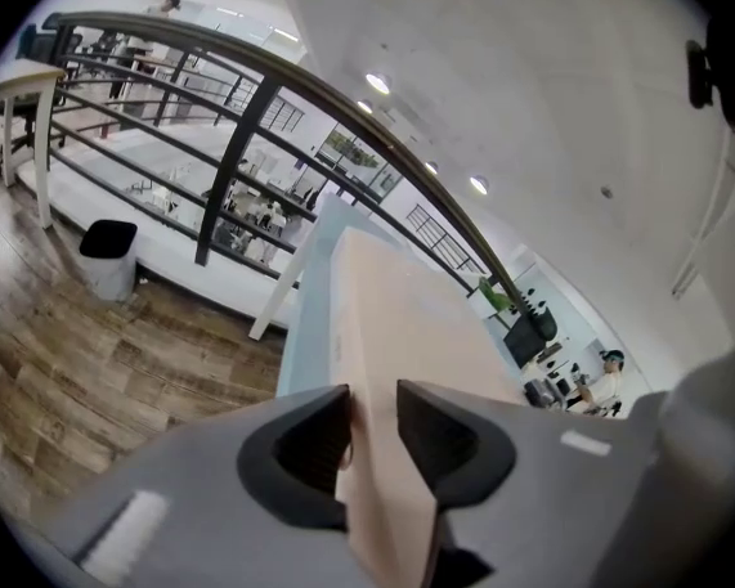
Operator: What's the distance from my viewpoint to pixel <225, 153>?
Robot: 46.9cm
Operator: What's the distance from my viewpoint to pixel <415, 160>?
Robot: 56.8cm
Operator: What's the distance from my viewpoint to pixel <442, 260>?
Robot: 90.7cm
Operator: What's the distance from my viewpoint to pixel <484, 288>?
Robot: 59.4cm
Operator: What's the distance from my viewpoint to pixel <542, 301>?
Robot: 366.4cm
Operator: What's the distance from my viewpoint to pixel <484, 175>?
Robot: 383.0cm
